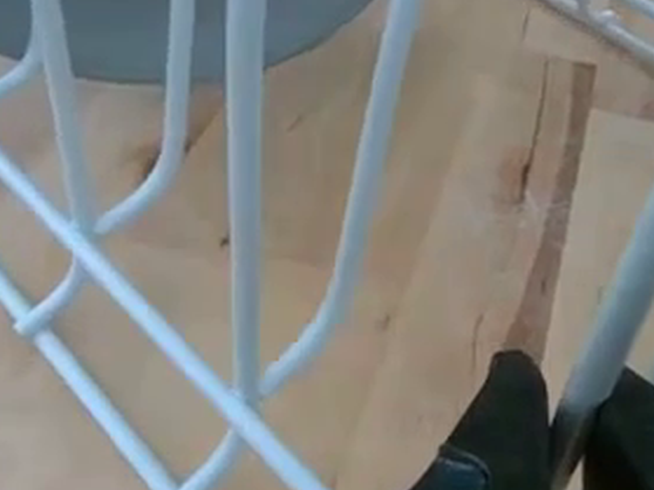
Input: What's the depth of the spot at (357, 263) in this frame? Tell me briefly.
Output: The depth of the spot at (357, 263) is 23 cm.
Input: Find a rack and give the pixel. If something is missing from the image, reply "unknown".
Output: (608, 357)
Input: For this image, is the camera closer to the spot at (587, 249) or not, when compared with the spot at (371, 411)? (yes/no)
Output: No
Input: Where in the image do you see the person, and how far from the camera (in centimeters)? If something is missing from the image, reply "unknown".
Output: unknown
